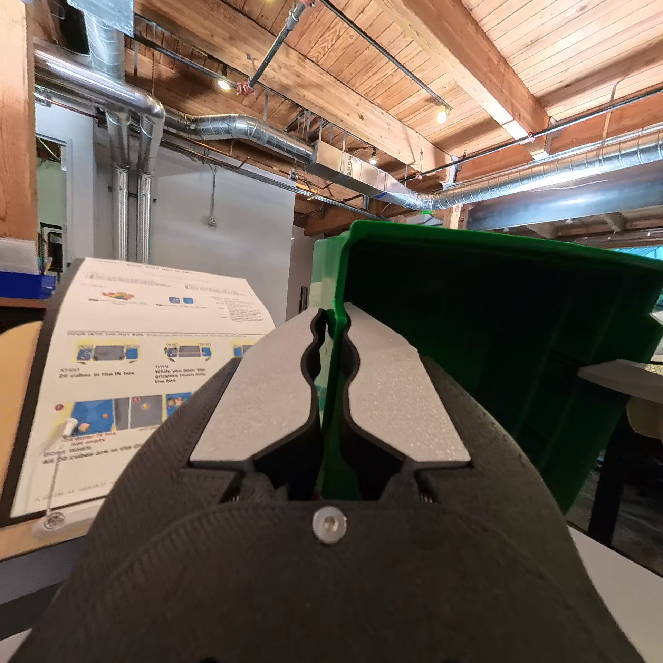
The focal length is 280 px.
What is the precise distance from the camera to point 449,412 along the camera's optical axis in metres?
0.074

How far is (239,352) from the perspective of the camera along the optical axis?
0.427 metres

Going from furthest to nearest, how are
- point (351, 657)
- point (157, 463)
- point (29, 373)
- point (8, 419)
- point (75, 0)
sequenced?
point (75, 0) → point (29, 373) → point (8, 419) → point (157, 463) → point (351, 657)

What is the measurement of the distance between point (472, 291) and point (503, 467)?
196 millimetres

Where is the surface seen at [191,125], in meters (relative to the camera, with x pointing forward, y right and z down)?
(2.906, -1.466, -2.148)

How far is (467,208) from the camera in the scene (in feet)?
15.379

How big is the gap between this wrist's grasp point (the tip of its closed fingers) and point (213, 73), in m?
3.243

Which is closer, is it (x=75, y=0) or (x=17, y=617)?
(x=17, y=617)

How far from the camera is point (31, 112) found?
1807 millimetres

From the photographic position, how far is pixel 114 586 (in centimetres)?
4.2

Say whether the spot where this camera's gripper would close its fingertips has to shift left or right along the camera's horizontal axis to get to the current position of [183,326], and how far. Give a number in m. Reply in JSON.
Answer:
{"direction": "left", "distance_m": 0.221}

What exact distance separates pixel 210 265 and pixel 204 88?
2.153m

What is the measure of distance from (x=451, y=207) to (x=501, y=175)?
760mm

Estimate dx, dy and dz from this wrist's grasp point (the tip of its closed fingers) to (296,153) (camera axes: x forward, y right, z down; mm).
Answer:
(3037, -397, -2025)

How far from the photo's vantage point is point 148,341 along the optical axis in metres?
0.373

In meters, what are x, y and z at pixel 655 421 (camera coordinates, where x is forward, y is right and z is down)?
(0.177, 0.206, 0.057)

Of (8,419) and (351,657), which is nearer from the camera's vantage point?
(351,657)

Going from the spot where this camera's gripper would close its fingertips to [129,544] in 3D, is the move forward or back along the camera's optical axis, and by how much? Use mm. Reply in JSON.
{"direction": "back", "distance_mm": 93}

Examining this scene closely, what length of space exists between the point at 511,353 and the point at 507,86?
3.767 m

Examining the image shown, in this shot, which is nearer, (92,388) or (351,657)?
(351,657)

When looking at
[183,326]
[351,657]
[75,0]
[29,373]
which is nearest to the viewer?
[351,657]

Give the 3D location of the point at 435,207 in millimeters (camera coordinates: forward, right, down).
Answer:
(4312, 1609, -1930)

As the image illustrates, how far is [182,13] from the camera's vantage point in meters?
2.172

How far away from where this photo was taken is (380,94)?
3189 millimetres

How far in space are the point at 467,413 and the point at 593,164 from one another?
420.8cm

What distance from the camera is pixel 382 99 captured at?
3.275m

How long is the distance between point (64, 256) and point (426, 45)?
391.7 centimetres
